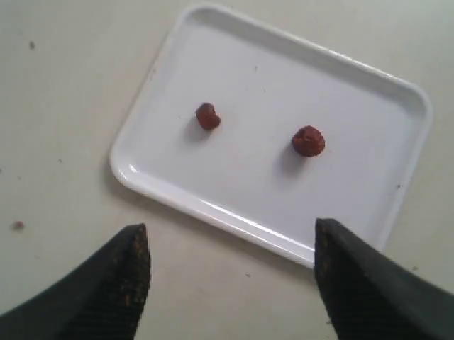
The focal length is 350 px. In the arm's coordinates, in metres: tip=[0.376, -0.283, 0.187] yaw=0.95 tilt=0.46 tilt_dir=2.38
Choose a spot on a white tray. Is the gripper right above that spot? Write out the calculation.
White tray: pixel (272, 83)
Spot straight below the gripper: (212, 209)
Gap right in the picture ≈ 0.056 m
Gap up in the picture ≈ 0.120 m
Picture right, in the arm's axes = (cos(yaw), sin(yaw)) = (cos(0.95), sin(0.95)) = (0.582, 0.813)
Picture up, in the arm's axes = (-sin(yaw), cos(yaw)) = (-0.813, 0.582)
Move = gap right * picture right + gap up * picture up = 0.056 * (0.582, 0.813) + 0.120 * (-0.813, 0.582) = (-0.065, 0.115) m
New position = tip + move = (0.376, -0.283) + (-0.065, 0.115) = (0.311, -0.168) m
Length of the move = sqrt((-0.065)^2 + 0.115^2) = 0.132 m
Lined up (within 0.02 m)? 0.132 >= 0.02, so no
